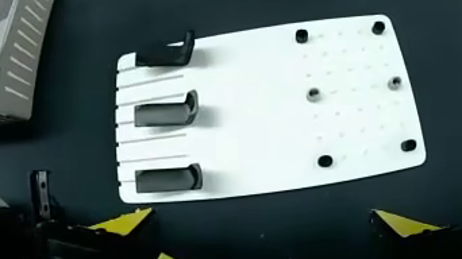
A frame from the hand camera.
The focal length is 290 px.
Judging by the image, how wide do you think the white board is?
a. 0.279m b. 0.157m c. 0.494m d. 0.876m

b.

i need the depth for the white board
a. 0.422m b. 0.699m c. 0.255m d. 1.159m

c.

